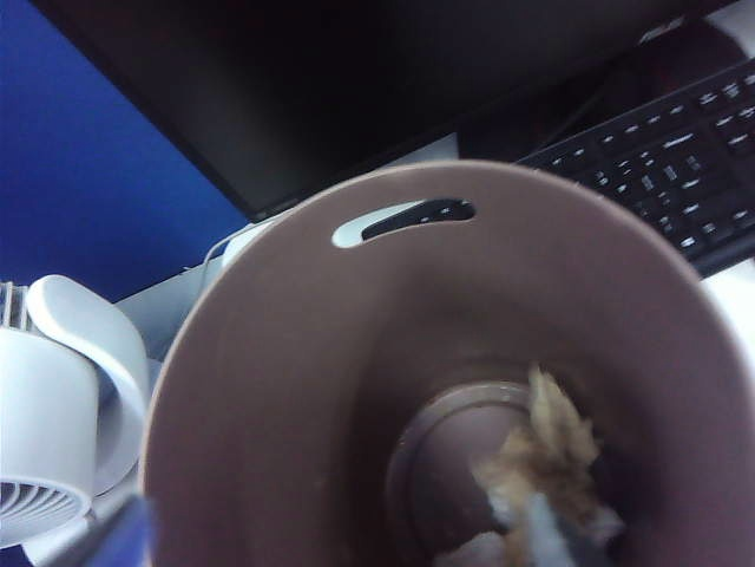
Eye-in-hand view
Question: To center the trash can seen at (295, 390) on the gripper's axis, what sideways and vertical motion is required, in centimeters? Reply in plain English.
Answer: To line the gripper up with the trash can seen at (295, 390) in its own frame, it should move 4.2 cm left and 11.0 cm down.

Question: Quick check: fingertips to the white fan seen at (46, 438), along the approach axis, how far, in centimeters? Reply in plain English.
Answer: The remaining forward travel before the fingers are even with the white fan seen at (46, 438) is 18.7 cm.

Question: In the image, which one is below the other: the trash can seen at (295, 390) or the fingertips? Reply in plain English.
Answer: The fingertips appear below the trash can seen at (295, 390) in the image.

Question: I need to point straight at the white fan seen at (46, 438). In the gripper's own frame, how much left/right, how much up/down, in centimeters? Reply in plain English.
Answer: The alignment correction needed for the white fan seen at (46, 438) in the gripper's frame is 21.1 cm left and 17.4 cm down.

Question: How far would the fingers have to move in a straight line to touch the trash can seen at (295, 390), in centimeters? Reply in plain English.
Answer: The straight-line distance between the gripper tips and the trash can seen at (295, 390) is 19.8 cm.

